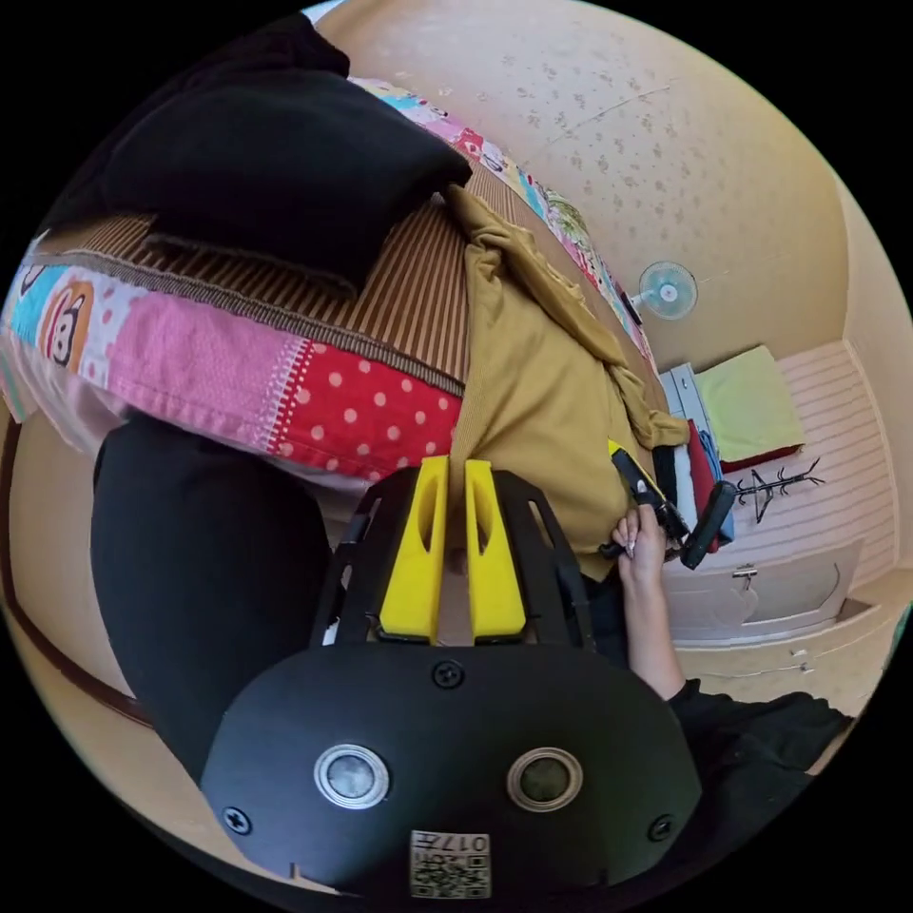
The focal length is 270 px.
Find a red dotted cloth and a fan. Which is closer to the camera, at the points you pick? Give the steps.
Red dotted cloth: pixel (347, 414), depth: about 16.7 cm
Fan: pixel (667, 290), depth: about 116.9 cm
Compare the depths: 16.7 < 116.9
Answer: red dotted cloth
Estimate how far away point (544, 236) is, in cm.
62.4
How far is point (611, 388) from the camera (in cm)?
53.5
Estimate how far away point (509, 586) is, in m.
0.07
